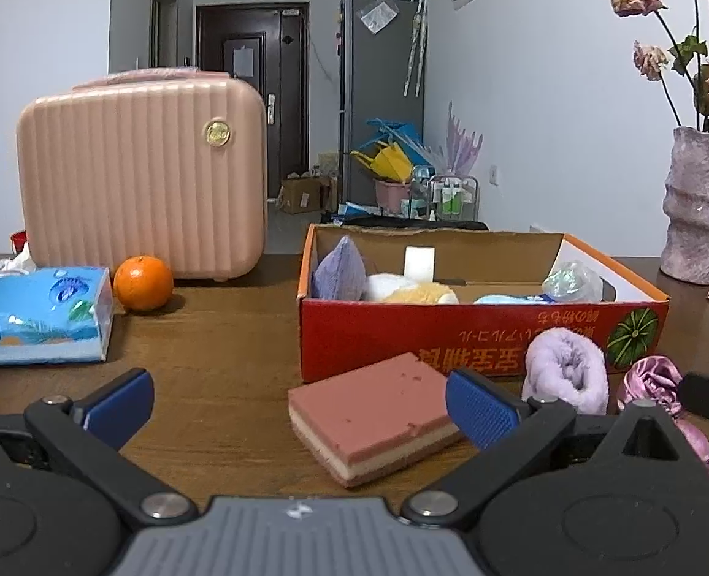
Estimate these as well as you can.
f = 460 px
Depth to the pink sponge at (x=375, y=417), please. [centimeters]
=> 25.9 cm
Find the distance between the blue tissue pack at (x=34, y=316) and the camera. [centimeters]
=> 30.6 cm
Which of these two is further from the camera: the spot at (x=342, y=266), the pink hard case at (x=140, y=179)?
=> the pink hard case at (x=140, y=179)
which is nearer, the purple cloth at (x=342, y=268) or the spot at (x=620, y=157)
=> the purple cloth at (x=342, y=268)
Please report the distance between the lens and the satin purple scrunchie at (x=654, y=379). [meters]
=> 0.267 m
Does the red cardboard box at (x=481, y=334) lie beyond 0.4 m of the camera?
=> nope
